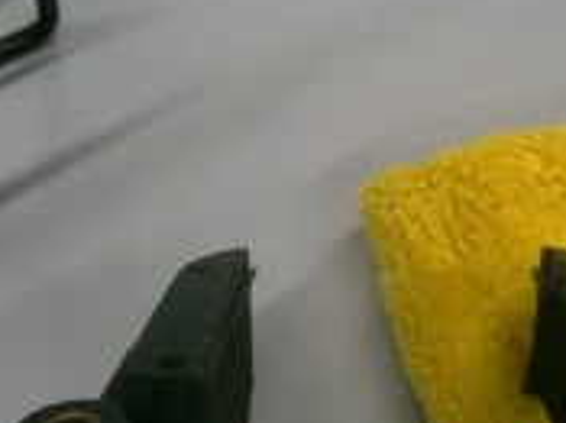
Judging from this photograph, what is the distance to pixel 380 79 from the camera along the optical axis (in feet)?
0.533

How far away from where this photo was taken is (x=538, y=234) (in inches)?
4.63

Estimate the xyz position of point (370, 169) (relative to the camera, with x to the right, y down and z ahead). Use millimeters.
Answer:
(19, -9, 150)

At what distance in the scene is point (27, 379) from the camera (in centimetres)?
12.1

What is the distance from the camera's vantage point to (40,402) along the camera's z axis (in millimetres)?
120

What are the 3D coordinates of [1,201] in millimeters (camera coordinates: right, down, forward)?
(-53, -2, 137)

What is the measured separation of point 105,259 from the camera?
13.4 centimetres

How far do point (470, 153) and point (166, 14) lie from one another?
0.258ft

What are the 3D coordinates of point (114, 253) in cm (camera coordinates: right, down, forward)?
(-3.2, 0.8, 13.4)

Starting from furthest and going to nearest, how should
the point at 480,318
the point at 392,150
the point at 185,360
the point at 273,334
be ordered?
the point at 392,150, the point at 273,334, the point at 480,318, the point at 185,360

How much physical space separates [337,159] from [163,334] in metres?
0.080

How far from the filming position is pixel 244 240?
0.456ft

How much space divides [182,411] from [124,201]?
0.249 ft

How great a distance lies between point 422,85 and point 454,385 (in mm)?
83

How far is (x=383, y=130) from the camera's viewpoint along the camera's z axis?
15.6 cm

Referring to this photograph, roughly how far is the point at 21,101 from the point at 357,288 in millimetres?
78

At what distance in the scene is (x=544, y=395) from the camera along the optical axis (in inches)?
3.65

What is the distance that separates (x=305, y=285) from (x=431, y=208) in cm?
3.1

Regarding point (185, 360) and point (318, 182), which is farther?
point (318, 182)

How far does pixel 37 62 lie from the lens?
0.153 meters

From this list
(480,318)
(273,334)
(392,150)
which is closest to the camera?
(480,318)

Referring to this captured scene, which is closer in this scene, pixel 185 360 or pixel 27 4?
pixel 185 360

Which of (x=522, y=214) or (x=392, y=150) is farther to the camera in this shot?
(x=392, y=150)
